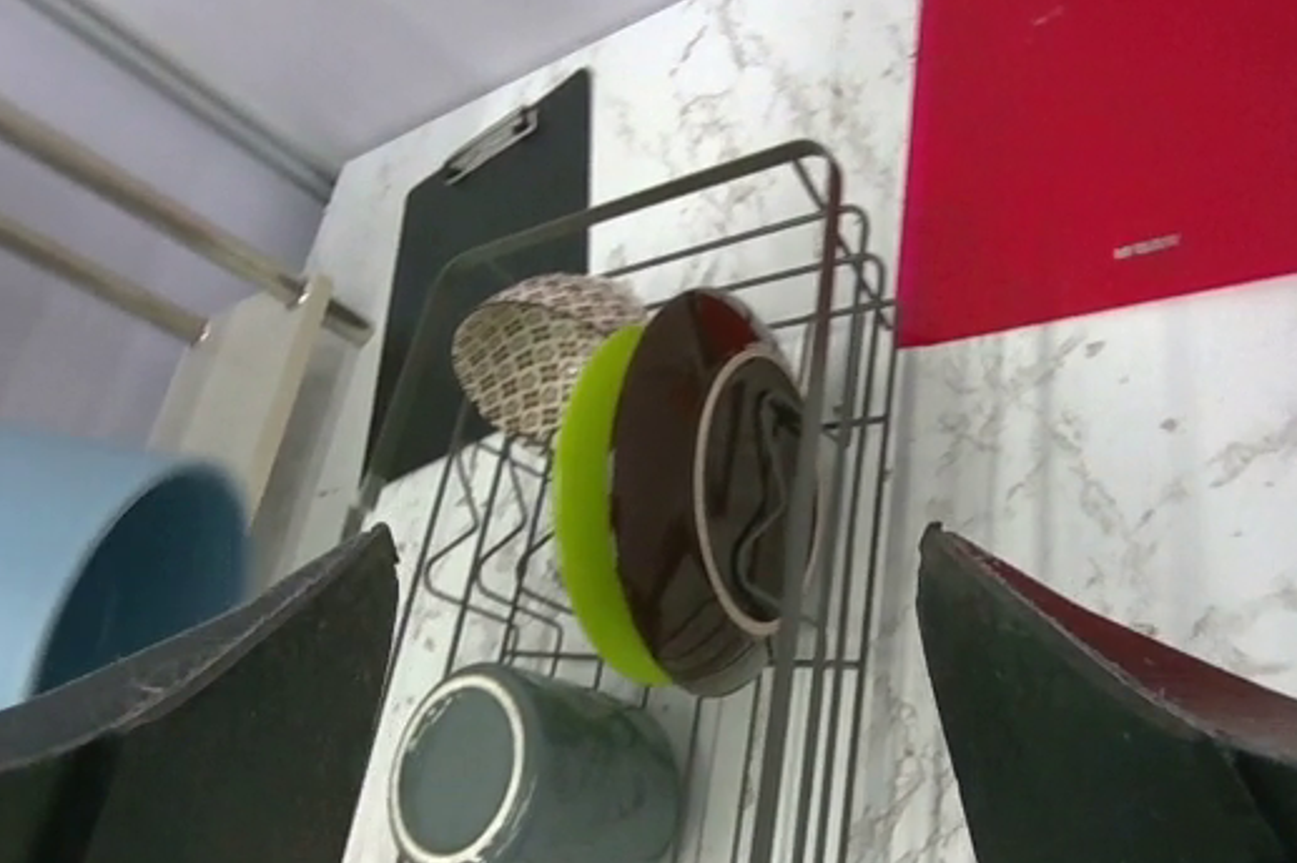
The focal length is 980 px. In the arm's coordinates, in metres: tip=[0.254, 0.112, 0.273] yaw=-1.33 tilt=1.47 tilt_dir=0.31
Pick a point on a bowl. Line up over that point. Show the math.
Bowl: at (525, 342)
Spot straight below the gripper: (1139, 824)
Error right in the image ≈ -0.210 m
Error up in the image ≈ 0.243 m
Image right, in the arm's axes = (cos(yaw), sin(yaw)) = (cos(-1.33), sin(-1.33)) = (0.238, -0.971)
Image up, in the arm's axes = (-sin(yaw), cos(yaw)) = (0.971, 0.238)
Move = error right × image right + error up × image up = -0.210 × (0.238, -0.971) + 0.243 × (0.971, 0.238) = (0.186, 0.262) m
New position = tip + move = (0.254, 0.112) + (0.186, 0.262) = (0.440, 0.374) m
Length of the move = √(0.186² + 0.262²) = 0.321 m
Lined up before moving (within 0.02 m)? 0.321 ≥ 0.02, so no
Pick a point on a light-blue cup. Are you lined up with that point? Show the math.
Light-blue cup: at (33, 555)
Spot straight below the gripper: (1139, 824)
Error right in the image ≈ -0.095 m
Error up in the image ≈ 0.009 m
Image right, in the arm's axes = (cos(yaw), sin(yaw)) = (cos(-1.33), sin(-1.33)) = (0.238, -0.971)
Image up, in the arm's axes = (-sin(yaw), cos(yaw)) = (0.971, 0.238)
Move = error right × image right + error up × image up = -0.095 × (0.238, -0.971) + 0.009 × (0.971, 0.238) = (-0.014, 0.094) m
New position = tip + move = (0.254, 0.112) + (-0.014, 0.094) = (0.240, 0.206) m
Length of the move = √((-0.014)² + 0.094²) = 0.095 m
Lined up (within 0.02 m)? 0.095 ≥ 0.02, so no
